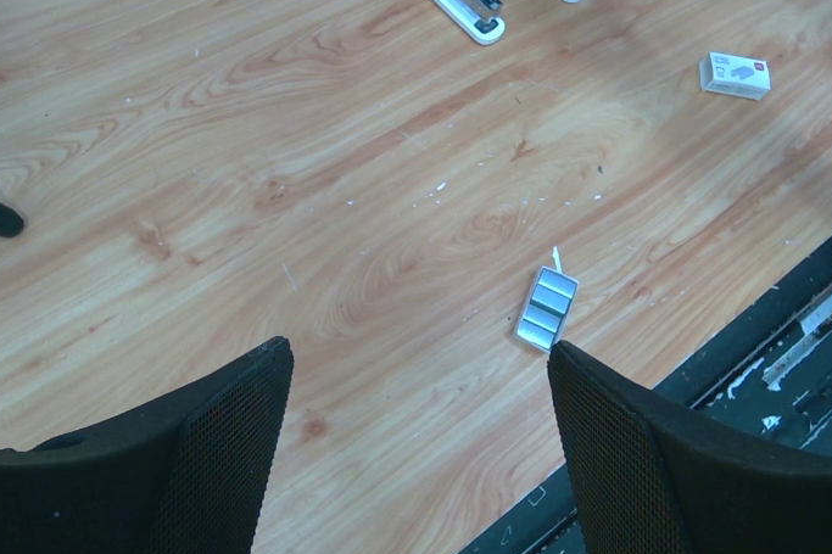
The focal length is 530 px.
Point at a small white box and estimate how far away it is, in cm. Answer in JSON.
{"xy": [732, 74], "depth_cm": 45.1}
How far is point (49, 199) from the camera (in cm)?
36.1
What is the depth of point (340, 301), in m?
0.367
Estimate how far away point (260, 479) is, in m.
0.120
